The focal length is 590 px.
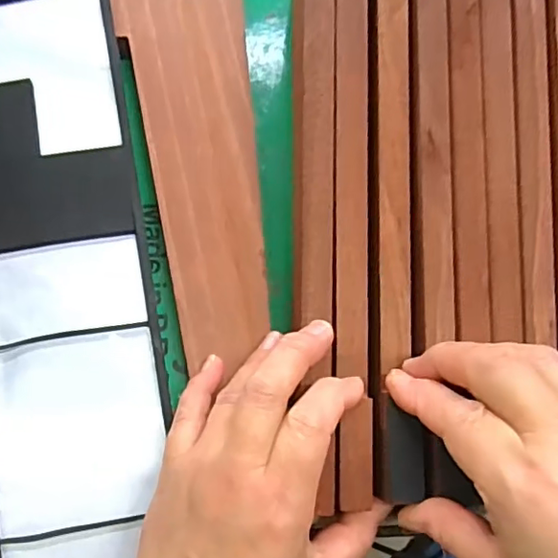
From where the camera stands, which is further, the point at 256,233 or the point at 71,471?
the point at 256,233

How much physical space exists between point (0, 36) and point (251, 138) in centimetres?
15.3

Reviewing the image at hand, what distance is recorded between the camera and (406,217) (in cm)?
30.0

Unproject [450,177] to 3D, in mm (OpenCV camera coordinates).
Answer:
(83, -46, 306)

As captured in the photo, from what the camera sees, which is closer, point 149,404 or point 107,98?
point 149,404

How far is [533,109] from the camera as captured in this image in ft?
1.04

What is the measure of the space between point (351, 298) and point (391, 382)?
0.05 metres

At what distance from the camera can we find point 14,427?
0.28 metres

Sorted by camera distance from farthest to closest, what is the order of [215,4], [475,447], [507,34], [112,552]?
[215,4], [507,34], [112,552], [475,447]

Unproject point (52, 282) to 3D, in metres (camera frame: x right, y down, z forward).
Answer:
(-0.119, 0.003, 0.307)

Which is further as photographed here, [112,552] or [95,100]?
[95,100]

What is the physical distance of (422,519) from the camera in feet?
0.82

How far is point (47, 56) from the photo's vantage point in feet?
1.15

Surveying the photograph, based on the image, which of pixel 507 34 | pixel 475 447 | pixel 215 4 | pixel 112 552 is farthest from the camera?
pixel 215 4

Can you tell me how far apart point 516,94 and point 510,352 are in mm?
147

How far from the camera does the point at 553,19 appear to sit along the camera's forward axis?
32.9cm

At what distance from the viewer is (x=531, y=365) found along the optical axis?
23.2 cm

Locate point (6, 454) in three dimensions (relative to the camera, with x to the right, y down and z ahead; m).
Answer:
(-0.139, 0.089, 0.280)

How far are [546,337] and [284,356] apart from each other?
0.439 ft

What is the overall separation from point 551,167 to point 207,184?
17.5 cm

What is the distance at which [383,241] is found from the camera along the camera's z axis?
0.974ft

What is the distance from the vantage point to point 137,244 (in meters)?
0.32

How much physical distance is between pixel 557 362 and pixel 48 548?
0.25 metres
